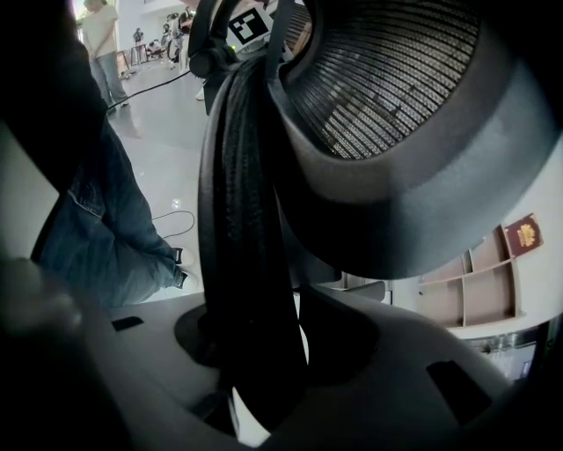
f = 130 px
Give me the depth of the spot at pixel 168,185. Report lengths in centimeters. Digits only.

91.4

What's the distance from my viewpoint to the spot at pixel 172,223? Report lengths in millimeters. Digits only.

896

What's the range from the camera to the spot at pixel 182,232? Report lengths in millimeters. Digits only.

910

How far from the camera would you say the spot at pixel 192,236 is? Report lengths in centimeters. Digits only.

94.0

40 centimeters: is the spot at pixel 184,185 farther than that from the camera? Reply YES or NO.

YES

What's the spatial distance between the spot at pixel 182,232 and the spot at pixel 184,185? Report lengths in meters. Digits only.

0.404

